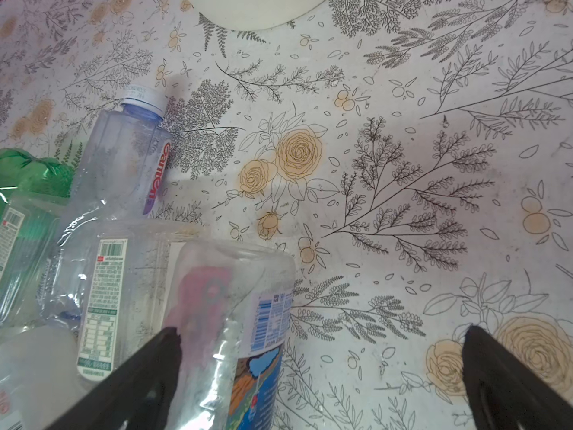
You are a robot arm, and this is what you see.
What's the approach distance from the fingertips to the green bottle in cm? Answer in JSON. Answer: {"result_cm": 18.2}
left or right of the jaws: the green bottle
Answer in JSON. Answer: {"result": "left"}
